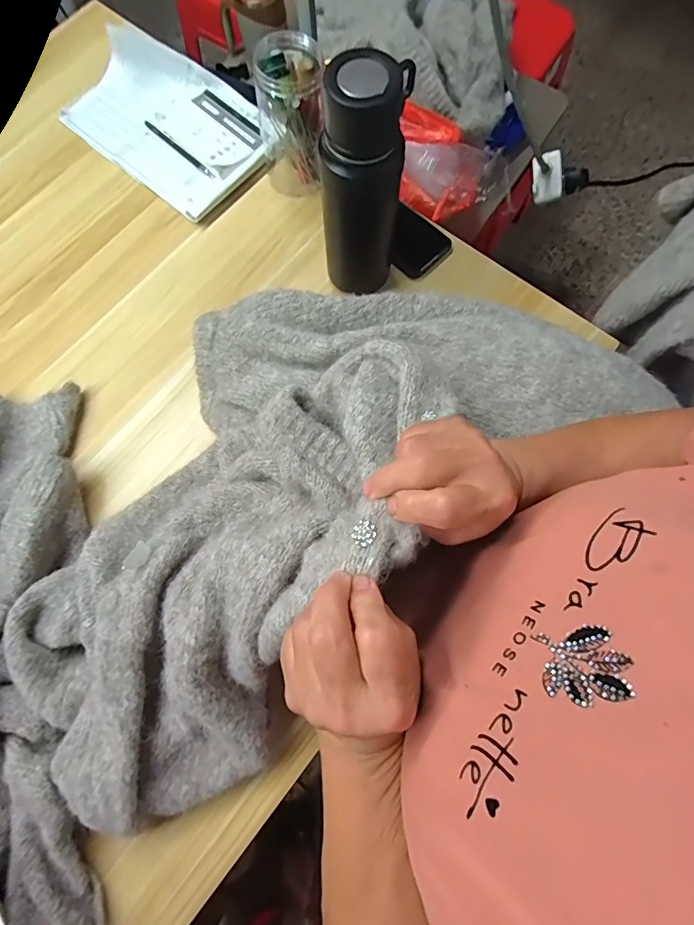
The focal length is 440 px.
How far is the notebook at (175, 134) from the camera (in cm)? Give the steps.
Endpoints: (109, 40), (265, 157)
Actual size ≈ 28.7 cm
Apparent size = √((265 − 109)² + (157 − 40)²) = 195 px
Distance = focal length × actual size ÷ apparent size = 440 × 28.7 ÷ 195 = 64.8 cm
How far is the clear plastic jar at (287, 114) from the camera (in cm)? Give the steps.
Endpoints: (288, 30), (288, 196)
Actual size ≈ 21.5 cm
Apparent size = 196 − 30 = 166 px
Distance = focal length × actual size ÷ apparent size = 440 × 21.5 ÷ 166 = 57.0 cm
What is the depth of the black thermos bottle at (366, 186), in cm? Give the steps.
Endpoints: (373, 48), (341, 291)
Actual size ≈ 27.1 cm
Apparent size = √((373 − 341)² + (291 − 48)²) = 245 px
Distance = focal length × actual size ÷ apparent size = 440 × 27.1 ÷ 245 = 48.7 cm
